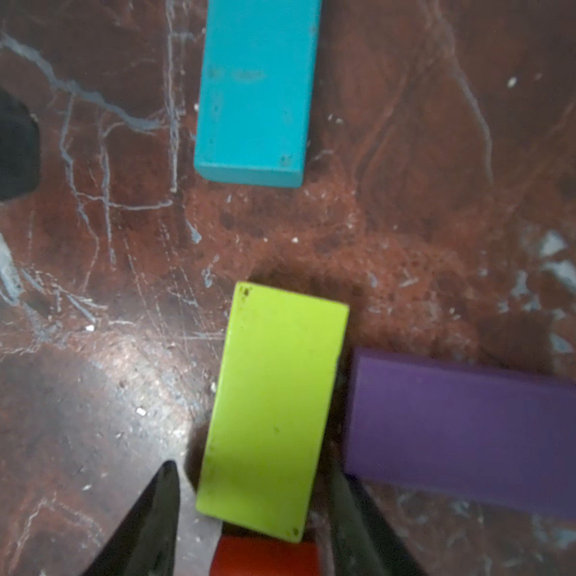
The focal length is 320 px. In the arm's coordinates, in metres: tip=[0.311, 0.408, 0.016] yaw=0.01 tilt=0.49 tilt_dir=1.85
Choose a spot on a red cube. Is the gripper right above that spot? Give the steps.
Red cube: at (264, 556)
Where the gripper would land: (252, 474)
Gap right in the picture ≈ 0.004 m
Gap up in the picture ≈ -0.020 m
Picture right, in the arm's axes = (cos(yaw), sin(yaw)) = (cos(0.01), sin(0.01)) = (1.000, 0.010)
Picture up, in the arm's axes = (-sin(yaw), cos(yaw)) = (-0.010, 1.000)
Move = gap right × picture right + gap up × picture up = 0.004 × (1.000, 0.010) + (-0.020) × (-0.010, 1.000) = (0.004, -0.020) m
Target = tip + move = (0.311, 0.408) + (0.004, -0.020) = (0.315, 0.388) m
Length of the move = √(0.004² + (-0.020)²) = 0.02040 m
Lined up (within 0.02 m)? 0.02040 ≥ 0.02, so no
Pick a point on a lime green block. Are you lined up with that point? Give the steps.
Lime green block: at (274, 399)
Where the gripper would land: (252, 474)
Gap right in the picture ≈ 0.006 m
Gap up in the picture ≈ 0.024 m
Picture right, in the arm's axes = (cos(yaw), sin(yaw)) = (cos(0.01), sin(0.01)) = (1.000, 0.010)
Picture up, in the arm's axes = (-sin(yaw), cos(yaw)) = (-0.010, 1.000)
Move = gap right × picture right + gap up × picture up = 0.006 × (1.000, 0.010) + 0.024 × (-0.010, 1.000) = (0.006, 0.024) m
Target = tip + move = (0.311, 0.408) + (0.006, 0.024) = (0.317, 0.432) m
Length of the move = √(0.006² + 0.024²) = 0.025 m
Lined up (within 0.02 m)? 0.025 ≥ 0.02, so no
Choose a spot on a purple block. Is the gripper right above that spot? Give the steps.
Purple block: at (483, 434)
Where the gripper would land: (252, 474)
Gap right in the picture ≈ 0.057 m
Gap up in the picture ≈ 0.018 m
Picture right, in the arm's axes = (cos(yaw), sin(yaw)) = (cos(0.01), sin(0.01)) = (1.000, 0.010)
Picture up, in the arm's axes = (-sin(yaw), cos(yaw)) = (-0.010, 1.000)
Move = gap right × picture right + gap up × picture up = 0.057 × (1.000, 0.010) + 0.018 × (-0.010, 1.000) = (0.057, 0.019) m
Target = tip + move = (0.311, 0.408) + (0.057, 0.019) = (0.368, 0.427) m
Length of the move = √(0.057² + 0.019²) = 0.060 m
Lined up (within 0.02 m)? 0.060 ≥ 0.02, so no
